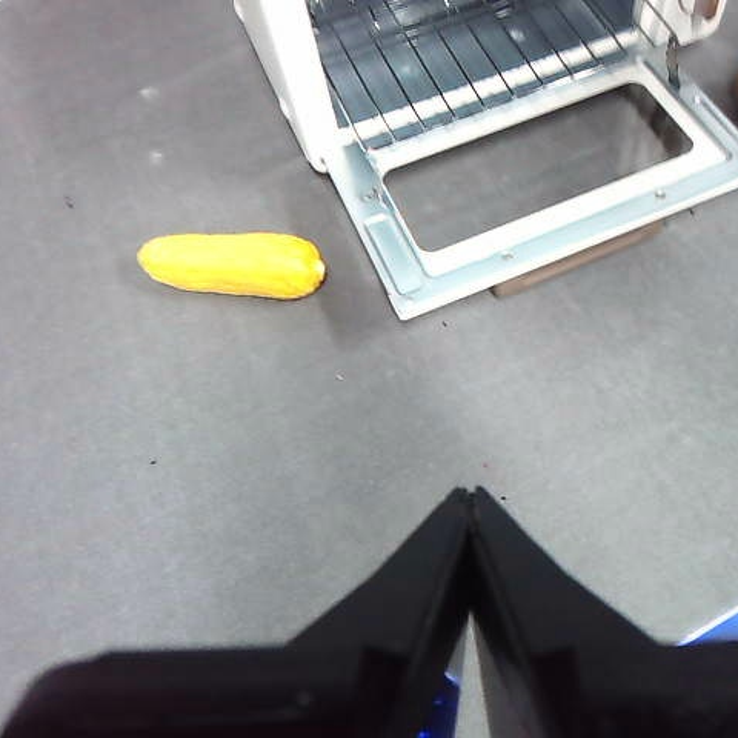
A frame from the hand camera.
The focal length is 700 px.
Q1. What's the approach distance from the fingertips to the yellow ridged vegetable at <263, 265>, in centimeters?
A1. Around 37.9 cm to go.

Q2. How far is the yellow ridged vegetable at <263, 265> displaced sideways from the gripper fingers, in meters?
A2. About 0.144 m to the left.

